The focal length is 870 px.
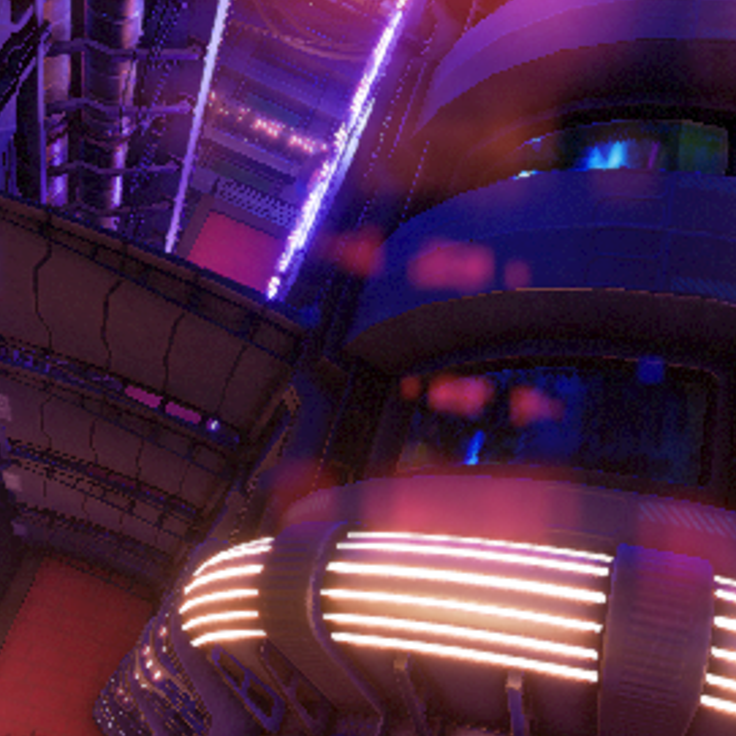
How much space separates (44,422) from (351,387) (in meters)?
9.53

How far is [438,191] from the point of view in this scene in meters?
9.96

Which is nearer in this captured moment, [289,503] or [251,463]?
[289,503]

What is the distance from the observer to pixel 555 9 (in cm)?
899

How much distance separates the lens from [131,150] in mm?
18547

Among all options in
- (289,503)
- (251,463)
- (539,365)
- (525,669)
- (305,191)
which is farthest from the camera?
(305,191)

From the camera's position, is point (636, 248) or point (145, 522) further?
point (145, 522)

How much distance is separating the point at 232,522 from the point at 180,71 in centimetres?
812

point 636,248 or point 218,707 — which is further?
point 218,707

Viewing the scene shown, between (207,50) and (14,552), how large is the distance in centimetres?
1916

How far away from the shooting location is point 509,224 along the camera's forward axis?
758 centimetres

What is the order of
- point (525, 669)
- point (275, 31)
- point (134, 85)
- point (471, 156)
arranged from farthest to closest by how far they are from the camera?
1. point (275, 31)
2. point (134, 85)
3. point (471, 156)
4. point (525, 669)

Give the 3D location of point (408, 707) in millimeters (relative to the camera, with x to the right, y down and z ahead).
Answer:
(285, 2137, 5565)

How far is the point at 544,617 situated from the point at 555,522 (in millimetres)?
1068

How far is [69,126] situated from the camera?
16876mm

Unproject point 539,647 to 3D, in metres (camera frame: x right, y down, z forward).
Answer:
(0.99, 1.59, 4.92)

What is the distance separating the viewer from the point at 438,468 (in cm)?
731

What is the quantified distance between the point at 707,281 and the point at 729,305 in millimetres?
259

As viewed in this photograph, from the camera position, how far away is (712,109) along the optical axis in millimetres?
8189

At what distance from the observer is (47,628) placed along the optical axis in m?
26.1

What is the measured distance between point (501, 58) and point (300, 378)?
4034mm

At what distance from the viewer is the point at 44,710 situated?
2530 cm

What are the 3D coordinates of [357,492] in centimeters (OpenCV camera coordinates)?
(-5, 99, 704)
